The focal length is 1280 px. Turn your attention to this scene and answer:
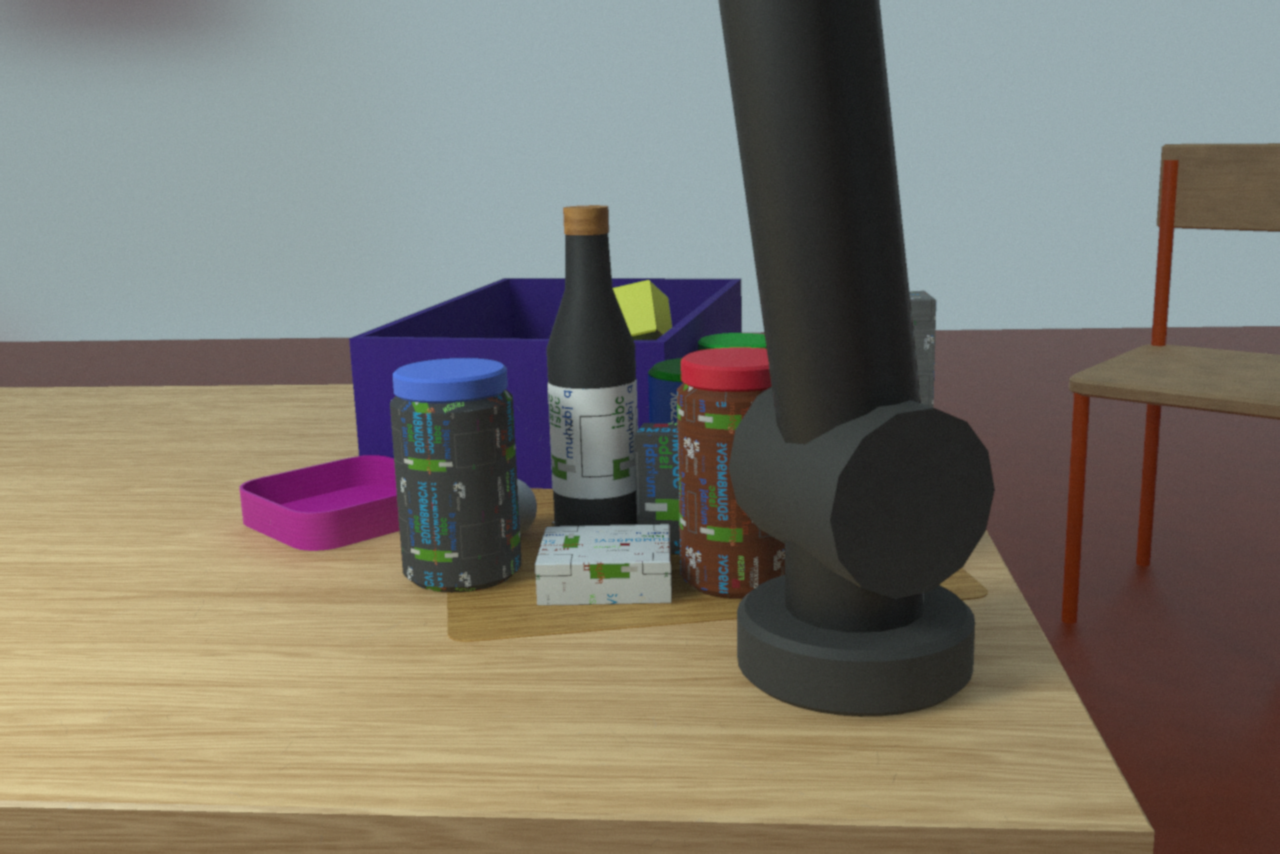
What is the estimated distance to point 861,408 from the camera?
610mm

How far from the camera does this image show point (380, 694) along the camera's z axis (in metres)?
0.67

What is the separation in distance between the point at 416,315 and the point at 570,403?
0.34 metres

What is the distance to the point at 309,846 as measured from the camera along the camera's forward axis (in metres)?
0.56

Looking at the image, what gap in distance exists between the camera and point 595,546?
0.80 meters

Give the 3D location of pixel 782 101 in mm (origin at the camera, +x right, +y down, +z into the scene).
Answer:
(64, -146, 572)

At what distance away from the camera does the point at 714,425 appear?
0.75 metres

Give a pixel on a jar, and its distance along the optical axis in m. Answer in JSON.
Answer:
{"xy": [456, 474], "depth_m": 0.780}

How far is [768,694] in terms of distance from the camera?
65.0 cm

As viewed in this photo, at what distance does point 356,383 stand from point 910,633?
0.56 meters

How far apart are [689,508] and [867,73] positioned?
301 millimetres

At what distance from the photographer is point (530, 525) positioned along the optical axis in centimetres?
90.0

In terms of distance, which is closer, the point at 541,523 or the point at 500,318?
the point at 541,523

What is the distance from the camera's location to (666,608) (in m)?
0.77

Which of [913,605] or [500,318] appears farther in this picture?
[500,318]

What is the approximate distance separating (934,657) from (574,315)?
1.110 ft

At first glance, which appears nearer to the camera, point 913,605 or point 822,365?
point 822,365

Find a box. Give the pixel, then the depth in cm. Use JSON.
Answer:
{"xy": [604, 565], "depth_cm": 77.1}

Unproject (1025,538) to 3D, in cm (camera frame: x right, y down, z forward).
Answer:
(85.1, 24.6, 282.3)
